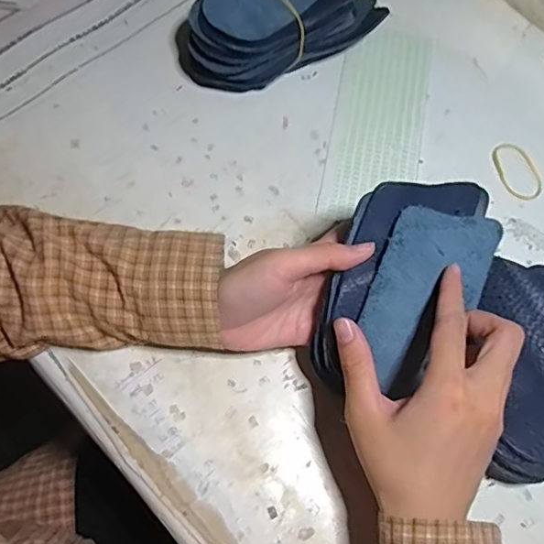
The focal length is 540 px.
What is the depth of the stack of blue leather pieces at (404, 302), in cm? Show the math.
Opposite edges: (465, 182), (387, 397)
Actual span ≈ 14.1 cm
Span in the image = √((465 - 387)² + (397 - 182)²) = 229 px
Distance from the camera = focal length × actual span / span in the image = 540 × 14.1 / 229 = 33.2 cm
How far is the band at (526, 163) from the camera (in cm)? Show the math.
Opposite edges: (503, 143), (532, 200)
Actual span ≈ 5.3 cm
Span in the image = √((532 - 503)² + (200 - 143)²) = 64 px
Distance from the camera = focal length × actual span / span in the image = 540 × 5.3 / 64 = 44.7 cm
